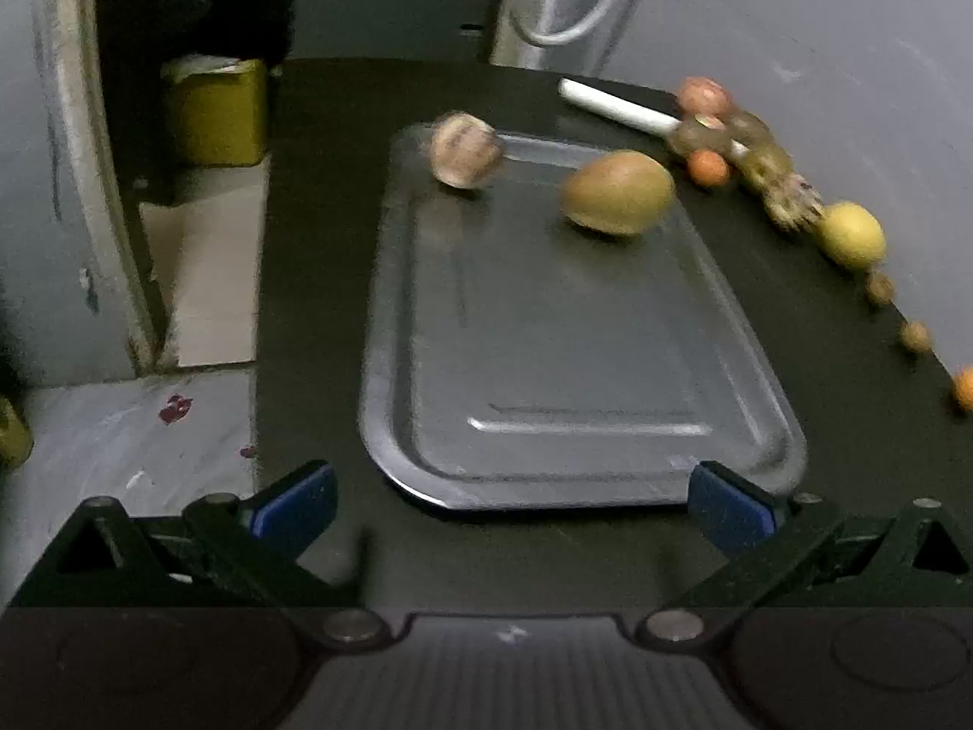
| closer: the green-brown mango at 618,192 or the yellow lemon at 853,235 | green-brown mango |
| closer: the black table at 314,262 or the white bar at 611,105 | black table |
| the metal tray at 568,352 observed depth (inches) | 10.6 |
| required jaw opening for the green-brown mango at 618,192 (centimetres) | 6.5 |
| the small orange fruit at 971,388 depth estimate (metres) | 0.299 |
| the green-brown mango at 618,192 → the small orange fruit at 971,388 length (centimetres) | 29.7 |
